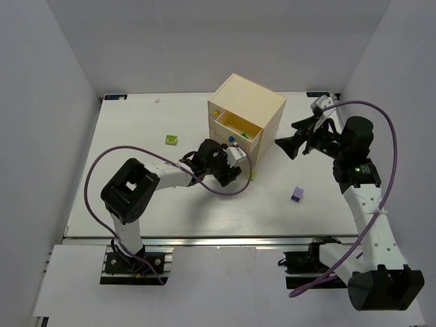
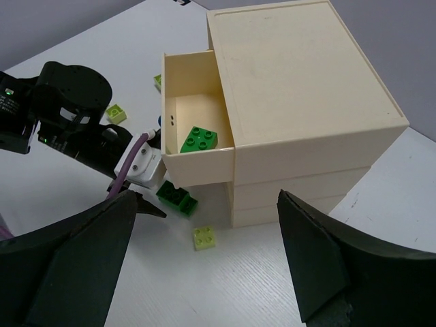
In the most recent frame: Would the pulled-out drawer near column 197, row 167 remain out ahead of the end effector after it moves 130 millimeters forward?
nope

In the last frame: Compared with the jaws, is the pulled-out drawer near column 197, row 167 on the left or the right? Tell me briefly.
I'm going with left.

